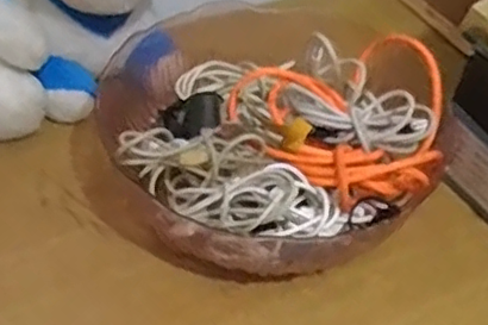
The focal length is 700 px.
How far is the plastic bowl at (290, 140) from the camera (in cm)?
54.4
